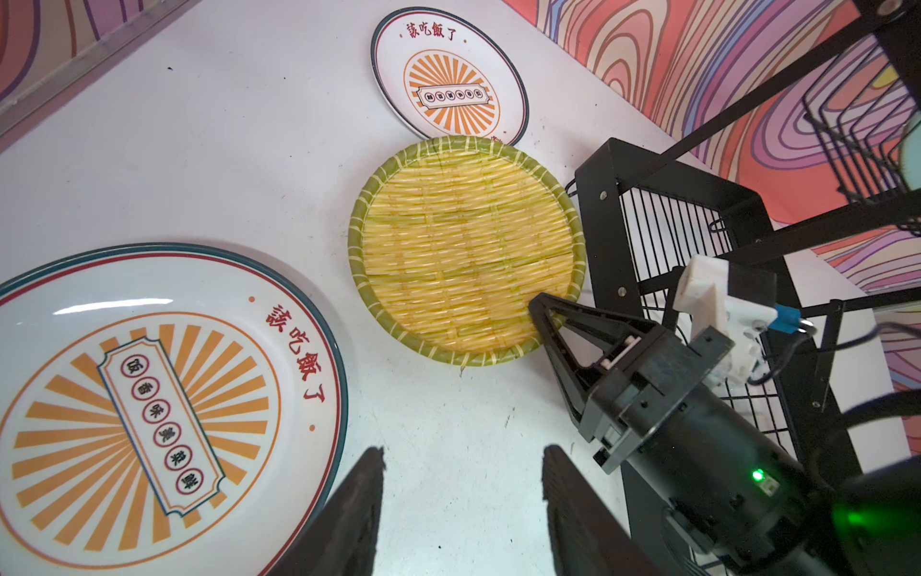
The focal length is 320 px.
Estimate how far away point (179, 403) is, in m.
0.191
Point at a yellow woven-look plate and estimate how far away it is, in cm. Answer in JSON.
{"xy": [465, 229], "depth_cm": 26.0}
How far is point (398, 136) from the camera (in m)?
0.316
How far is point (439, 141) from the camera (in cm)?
26.6
